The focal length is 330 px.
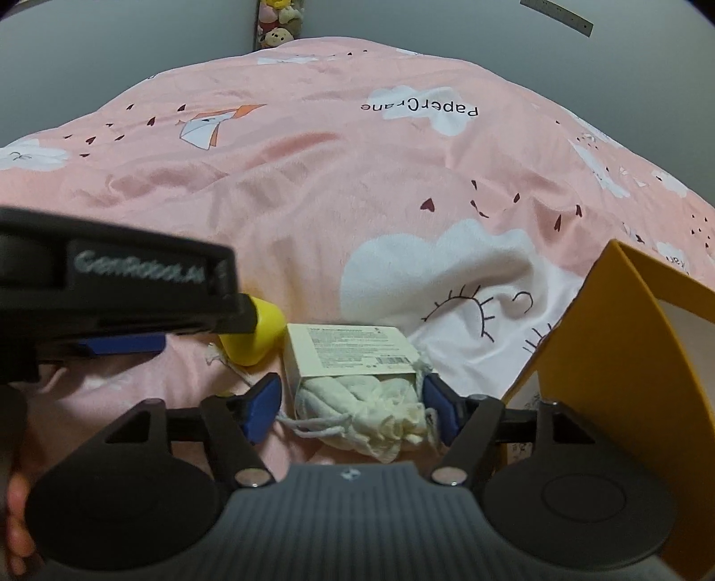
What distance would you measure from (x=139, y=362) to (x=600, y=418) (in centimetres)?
21.1

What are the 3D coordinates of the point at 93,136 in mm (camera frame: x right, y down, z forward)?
(-325, -208, 289)

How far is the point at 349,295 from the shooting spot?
0.189m

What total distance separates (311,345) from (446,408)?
0.064 meters

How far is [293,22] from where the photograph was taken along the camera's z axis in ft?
4.717

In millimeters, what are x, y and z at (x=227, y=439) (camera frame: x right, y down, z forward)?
(-29, 32, 69)

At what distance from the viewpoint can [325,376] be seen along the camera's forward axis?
126 mm

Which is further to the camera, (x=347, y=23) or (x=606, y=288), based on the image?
(x=347, y=23)

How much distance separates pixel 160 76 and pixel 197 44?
118.8 cm

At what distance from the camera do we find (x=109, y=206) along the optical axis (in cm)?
21.3

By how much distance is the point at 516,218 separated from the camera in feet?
0.766

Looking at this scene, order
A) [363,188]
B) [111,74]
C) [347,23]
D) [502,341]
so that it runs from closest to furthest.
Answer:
[502,341]
[363,188]
[111,74]
[347,23]

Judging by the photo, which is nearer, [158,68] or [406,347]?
[406,347]

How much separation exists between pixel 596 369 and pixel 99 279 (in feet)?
0.476

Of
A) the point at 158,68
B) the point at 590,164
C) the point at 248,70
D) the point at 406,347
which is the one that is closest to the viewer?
the point at 406,347

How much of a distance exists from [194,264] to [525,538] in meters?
0.095

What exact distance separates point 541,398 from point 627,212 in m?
0.529

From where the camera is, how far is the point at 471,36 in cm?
133.2

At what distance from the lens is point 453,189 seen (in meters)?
0.240

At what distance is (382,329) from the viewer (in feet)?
0.572

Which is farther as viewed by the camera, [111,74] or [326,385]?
[111,74]

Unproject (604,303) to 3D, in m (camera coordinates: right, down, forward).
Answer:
(0.091, 0.001, 0.096)

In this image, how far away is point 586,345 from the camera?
102 millimetres
